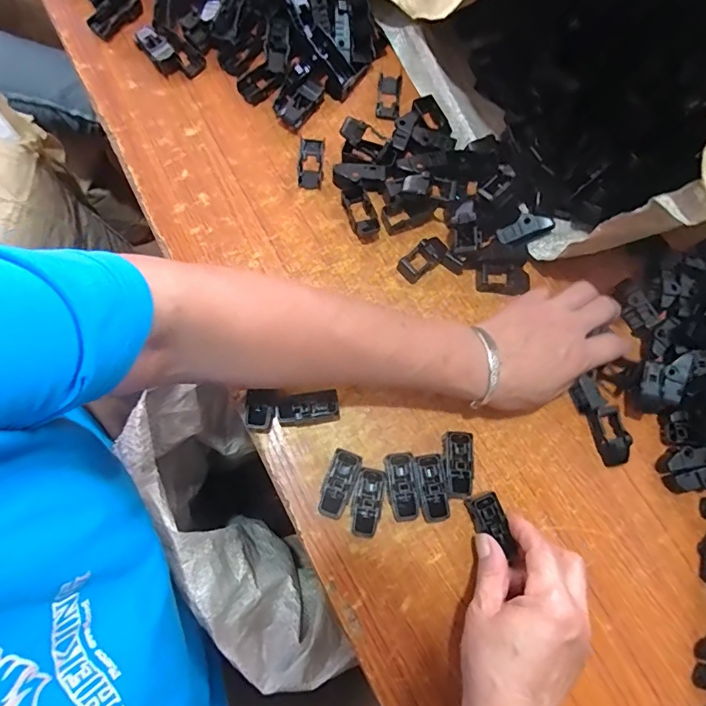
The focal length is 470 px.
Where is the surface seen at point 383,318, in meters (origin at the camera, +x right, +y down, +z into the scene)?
(0.022, -0.024, 0.331)

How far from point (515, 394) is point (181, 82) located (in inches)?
17.08

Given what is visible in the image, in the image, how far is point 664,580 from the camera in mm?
375

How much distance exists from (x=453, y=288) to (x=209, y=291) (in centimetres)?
23.8

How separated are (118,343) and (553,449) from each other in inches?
13.50

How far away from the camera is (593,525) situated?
38.3cm

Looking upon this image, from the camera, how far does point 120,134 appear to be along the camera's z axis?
0.45 meters

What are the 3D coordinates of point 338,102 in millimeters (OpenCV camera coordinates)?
(-14, -253, 471)

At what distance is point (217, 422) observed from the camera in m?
0.47

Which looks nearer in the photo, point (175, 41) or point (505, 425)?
point (505, 425)

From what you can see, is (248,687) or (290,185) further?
(290,185)

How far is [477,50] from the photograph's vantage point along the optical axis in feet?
1.60

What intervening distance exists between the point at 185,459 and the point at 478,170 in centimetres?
41.4

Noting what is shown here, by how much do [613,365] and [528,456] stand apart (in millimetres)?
116

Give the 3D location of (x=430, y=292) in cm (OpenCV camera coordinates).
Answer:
(7.1, -5.5, 43.0)

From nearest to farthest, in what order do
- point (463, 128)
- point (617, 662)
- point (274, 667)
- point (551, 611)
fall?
point (551, 611)
point (617, 662)
point (274, 667)
point (463, 128)

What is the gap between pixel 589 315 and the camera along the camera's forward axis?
1.224 feet

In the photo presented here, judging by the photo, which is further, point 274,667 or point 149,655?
point 274,667

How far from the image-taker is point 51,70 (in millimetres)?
628

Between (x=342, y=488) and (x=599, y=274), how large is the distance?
0.999 feet

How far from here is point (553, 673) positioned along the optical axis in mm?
277

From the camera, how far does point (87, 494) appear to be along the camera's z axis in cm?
27.0

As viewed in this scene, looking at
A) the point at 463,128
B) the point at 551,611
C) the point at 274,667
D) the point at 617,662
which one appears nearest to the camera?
the point at 551,611
